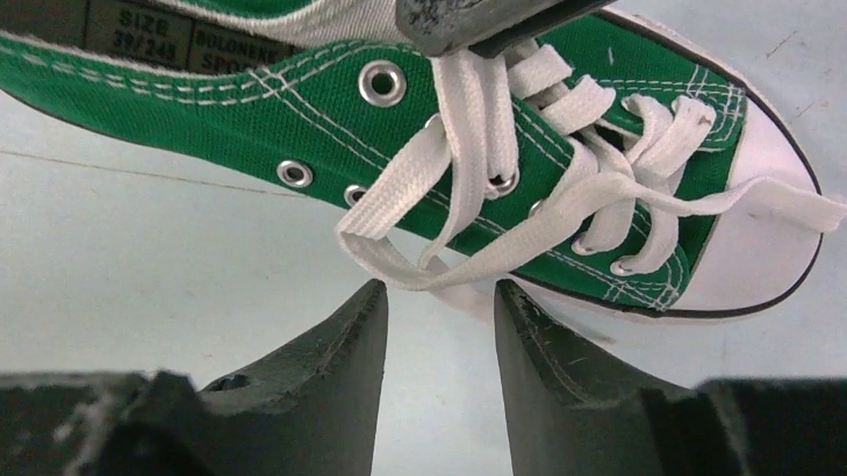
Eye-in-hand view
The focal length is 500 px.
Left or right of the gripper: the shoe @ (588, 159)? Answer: right
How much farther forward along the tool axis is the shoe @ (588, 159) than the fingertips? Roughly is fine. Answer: 6 mm in the pointing direction.
